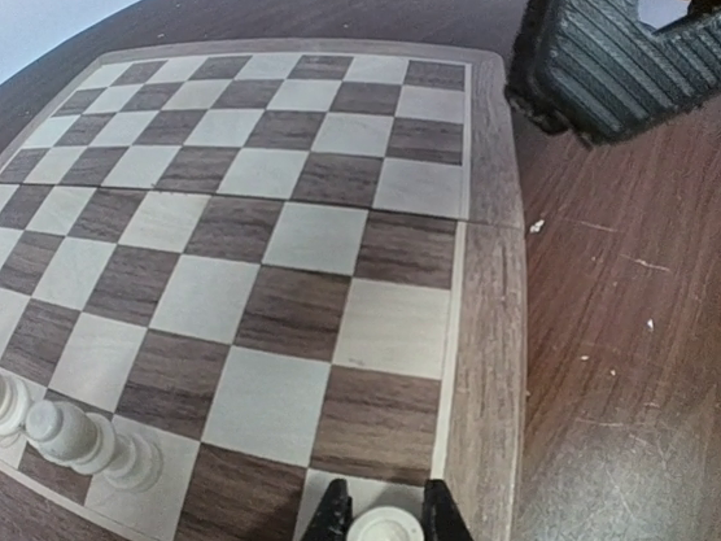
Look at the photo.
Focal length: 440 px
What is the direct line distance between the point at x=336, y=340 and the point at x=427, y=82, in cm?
Roughly 14.6 centimetres.
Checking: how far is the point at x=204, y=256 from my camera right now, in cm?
Roughly 14.4 centimetres.
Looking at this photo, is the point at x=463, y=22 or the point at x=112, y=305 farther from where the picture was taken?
The point at x=463, y=22.
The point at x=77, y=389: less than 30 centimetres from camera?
Yes.
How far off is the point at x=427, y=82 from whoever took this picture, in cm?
Roughly 20.5 centimetres.
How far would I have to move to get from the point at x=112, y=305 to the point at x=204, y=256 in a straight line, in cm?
Roughly 3.7 centimetres.
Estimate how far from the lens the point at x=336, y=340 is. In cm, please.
Roughly 12.4 centimetres.
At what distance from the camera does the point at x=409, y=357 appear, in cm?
Roughly 11.9 centimetres.
